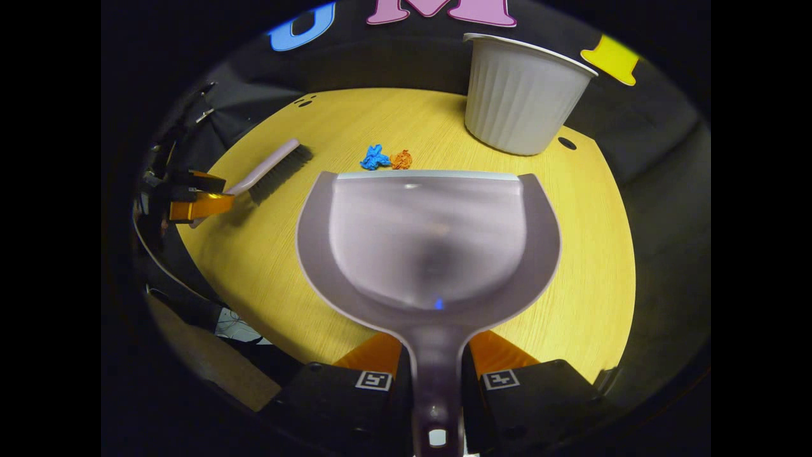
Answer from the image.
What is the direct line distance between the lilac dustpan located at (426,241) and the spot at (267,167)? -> 12.1 inches
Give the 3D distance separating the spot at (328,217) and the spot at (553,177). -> 13.8 inches
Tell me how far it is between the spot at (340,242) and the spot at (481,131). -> 12.0 inches
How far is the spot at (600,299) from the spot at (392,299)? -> 11.1 inches
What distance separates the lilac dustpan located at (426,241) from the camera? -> 6.9 inches
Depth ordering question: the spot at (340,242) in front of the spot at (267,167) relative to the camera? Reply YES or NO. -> YES
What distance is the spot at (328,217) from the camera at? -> 7.2 inches
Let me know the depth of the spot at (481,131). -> 11.9 inches
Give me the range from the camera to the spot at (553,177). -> 10.9 inches
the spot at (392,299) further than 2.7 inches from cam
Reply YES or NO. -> YES
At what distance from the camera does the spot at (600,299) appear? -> 6.6 inches
